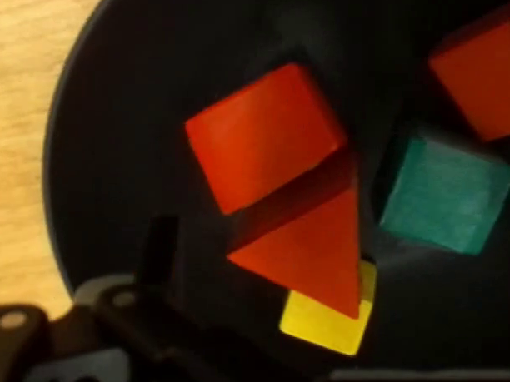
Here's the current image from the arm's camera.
[request] Please work out how wide the red block seen at (265, 135) is. Measure in cm. Use a full sentence.
[reply] To grasp the red block seen at (265, 135), the gripper must open about 4.2cm.
[request] Before I do anything, I need to know how wide the green block seen at (451, 185) is. Measure in cm. Tell me briefly.
[reply] The width of the green block seen at (451, 185) is 3.4cm.
[request] How far would I have to move to get from the red block seen at (265, 135) to the green block seen at (451, 185) in a straight line? Measure in cm. Use a full sentence.
[reply] The estimated distance from the green block seen at (451, 185) to the red block seen at (265, 135) is 5.9cm.
